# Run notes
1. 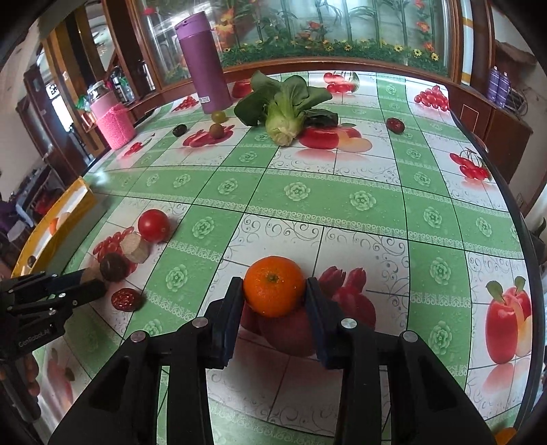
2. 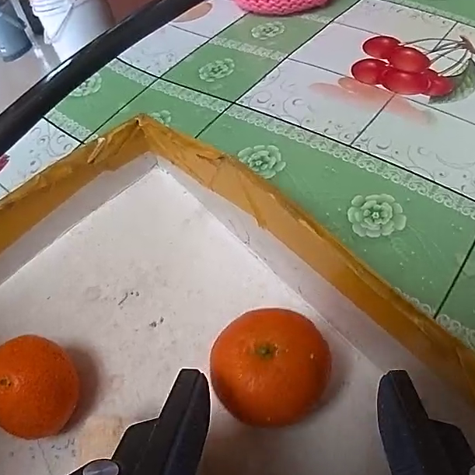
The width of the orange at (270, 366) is 0.035m.
